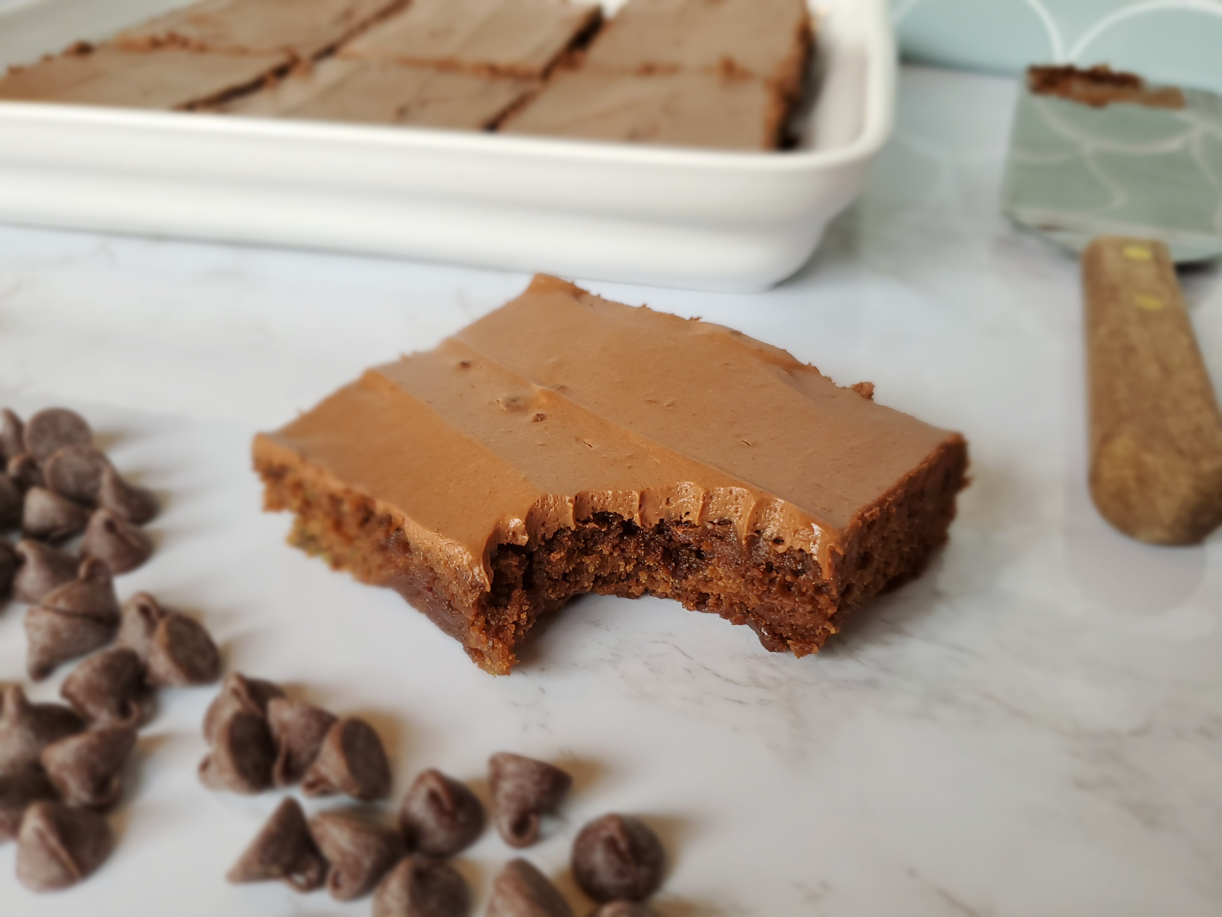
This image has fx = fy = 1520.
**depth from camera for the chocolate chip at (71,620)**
19.1 centimetres

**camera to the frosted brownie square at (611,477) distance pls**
18.4 centimetres

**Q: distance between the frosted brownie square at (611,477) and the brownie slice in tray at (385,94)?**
13.7 centimetres

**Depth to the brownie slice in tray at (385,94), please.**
29.3 centimetres

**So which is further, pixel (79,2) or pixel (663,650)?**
Pixel (79,2)

